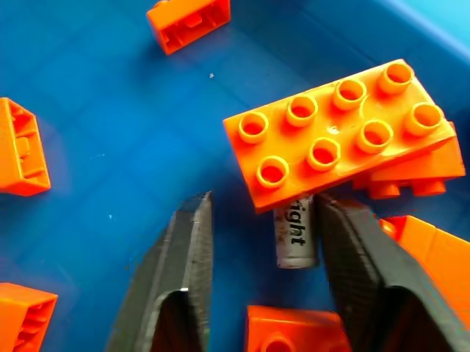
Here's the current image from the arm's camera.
A gripper closing on the large orange plate brick at (x=344, y=132) needs an opening of about 28 millimetres.
Relative to the camera, the silver battery at (x=296, y=233) sits at a depth of 89 millimetres.
Along the camera's viewing axis, the large orange plate brick at (x=344, y=132) is 85 millimetres out.
Measured along its longest side, the large orange plate brick at (x=344, y=132) is about 60 millimetres.
